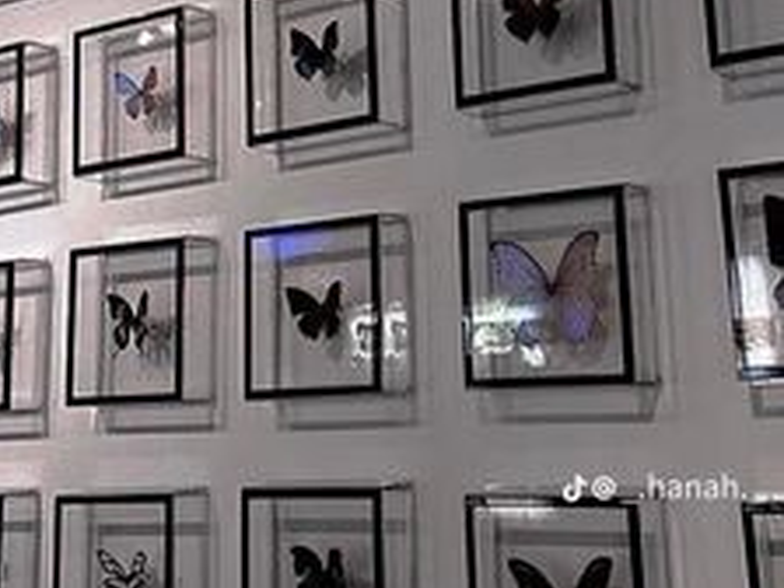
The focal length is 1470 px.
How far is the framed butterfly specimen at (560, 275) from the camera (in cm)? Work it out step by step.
Edges: (562, 190), (562, 389)
Actual size ≈ 22.5 cm
Size in pixels = 389 - 190 = 199 px
Distance from the camera = focal length * actual size / size in pixels = 1470 * 22.5 / 199 = 166.2 cm
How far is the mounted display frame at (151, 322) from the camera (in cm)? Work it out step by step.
Edges: (136, 241), (136, 431)
Actual size ≈ 26.0 cm
Size in pixels = 431 - 241 = 190 px
Distance from the camera = focal length * actual size / size in pixels = 1470 * 26.0 / 190 = 201.2 cm
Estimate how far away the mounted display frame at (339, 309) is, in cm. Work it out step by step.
Edges: (331, 219), (331, 398)
Actual size ≈ 22.4 cm
Size in pixels = 398 - 219 = 179 px
Distance from the camera = focal length * actual size / size in pixels = 1470 * 22.4 / 179 = 184.0 cm
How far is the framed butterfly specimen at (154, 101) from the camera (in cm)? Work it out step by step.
Edges: (148, 12), (148, 192)
Actual size ≈ 25.3 cm
Size in pixels = 192 - 12 = 180 px
Distance from the camera = focal length * actual size / size in pixels = 1470 * 25.3 / 180 = 206.6 cm
